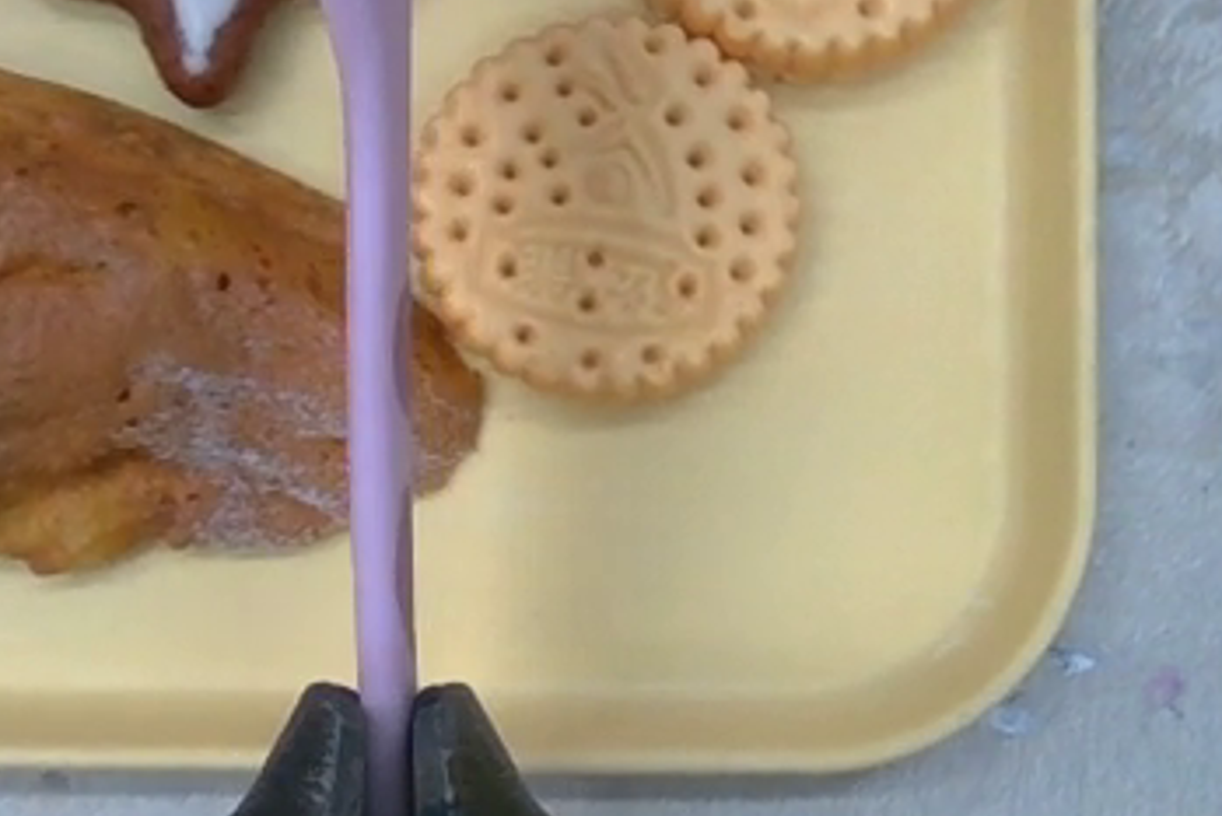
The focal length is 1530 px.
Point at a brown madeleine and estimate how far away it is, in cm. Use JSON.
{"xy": [54, 362], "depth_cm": 17.9}
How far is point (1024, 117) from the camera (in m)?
0.191
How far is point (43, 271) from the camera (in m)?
0.179
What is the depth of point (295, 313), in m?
0.182
